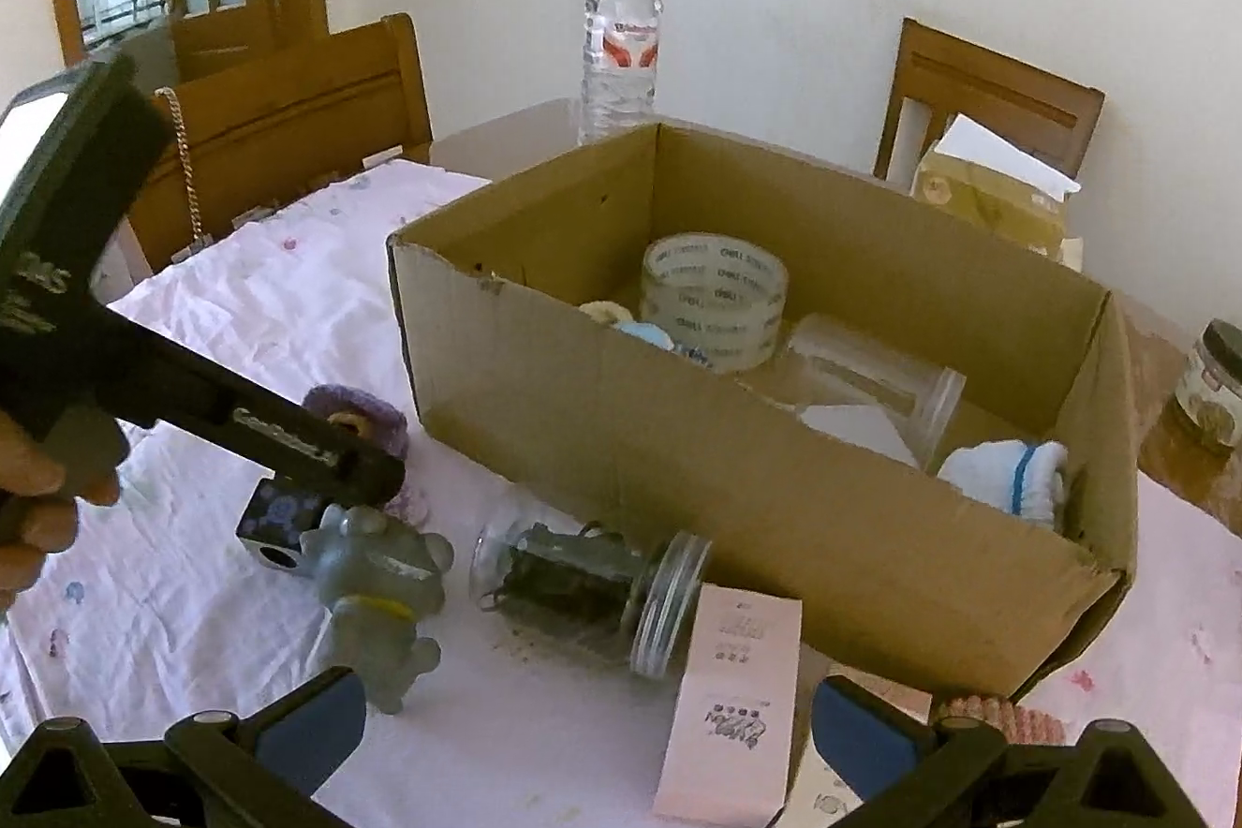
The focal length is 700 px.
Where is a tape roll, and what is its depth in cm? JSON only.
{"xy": [705, 303], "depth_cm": 33.9}
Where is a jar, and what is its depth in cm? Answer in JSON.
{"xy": [622, 602], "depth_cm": 23.1}
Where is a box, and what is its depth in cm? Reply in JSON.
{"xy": [919, 585], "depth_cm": 20.2}
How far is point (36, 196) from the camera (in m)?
0.110
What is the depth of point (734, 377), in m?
0.369
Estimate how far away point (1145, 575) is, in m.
0.283
